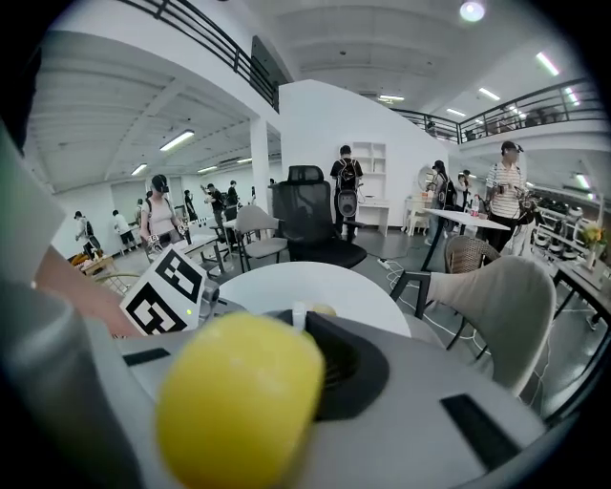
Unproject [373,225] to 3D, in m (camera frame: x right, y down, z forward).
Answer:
(1.615, -0.342, 3.117)

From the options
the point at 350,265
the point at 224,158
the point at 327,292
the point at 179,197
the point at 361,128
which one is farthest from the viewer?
the point at 179,197

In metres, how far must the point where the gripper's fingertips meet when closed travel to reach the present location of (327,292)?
0.284

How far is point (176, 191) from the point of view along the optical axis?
198.44 inches

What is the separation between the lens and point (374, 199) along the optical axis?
8.225ft

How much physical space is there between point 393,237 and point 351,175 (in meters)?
1.496

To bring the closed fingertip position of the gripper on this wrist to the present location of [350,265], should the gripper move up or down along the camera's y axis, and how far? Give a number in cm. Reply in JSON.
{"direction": "down", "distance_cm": 11.6}

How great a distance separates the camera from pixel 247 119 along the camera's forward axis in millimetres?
2494

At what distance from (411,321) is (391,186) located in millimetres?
3008

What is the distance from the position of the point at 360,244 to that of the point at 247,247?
5.899ft

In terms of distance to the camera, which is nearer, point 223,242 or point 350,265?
point 350,265

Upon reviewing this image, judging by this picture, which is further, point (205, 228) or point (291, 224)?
point (205, 228)

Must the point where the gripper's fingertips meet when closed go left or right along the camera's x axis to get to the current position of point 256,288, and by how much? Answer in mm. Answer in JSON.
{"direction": "left", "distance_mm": 132}

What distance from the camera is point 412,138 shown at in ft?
7.303

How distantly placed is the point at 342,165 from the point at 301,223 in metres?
1.507

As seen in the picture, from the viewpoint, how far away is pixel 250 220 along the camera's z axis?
1.411 metres

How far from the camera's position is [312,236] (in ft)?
4.159

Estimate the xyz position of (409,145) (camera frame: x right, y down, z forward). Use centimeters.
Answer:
(221.7, -200.2, 230.0)

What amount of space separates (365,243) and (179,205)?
7.632m

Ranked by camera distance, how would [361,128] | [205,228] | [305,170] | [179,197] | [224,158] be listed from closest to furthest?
[305,170] < [361,128] < [205,228] < [224,158] < [179,197]

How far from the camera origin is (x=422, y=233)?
8.904 ft

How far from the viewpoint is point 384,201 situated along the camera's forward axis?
243.5 centimetres

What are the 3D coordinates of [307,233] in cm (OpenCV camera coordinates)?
(3.7, -6.3, 125.6)

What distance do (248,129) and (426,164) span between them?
4038mm

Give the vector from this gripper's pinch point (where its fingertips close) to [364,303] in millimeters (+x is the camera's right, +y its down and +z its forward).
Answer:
(152, 97, 208)

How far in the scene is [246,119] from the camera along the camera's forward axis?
98.02 inches

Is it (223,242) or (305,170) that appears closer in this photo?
(305,170)
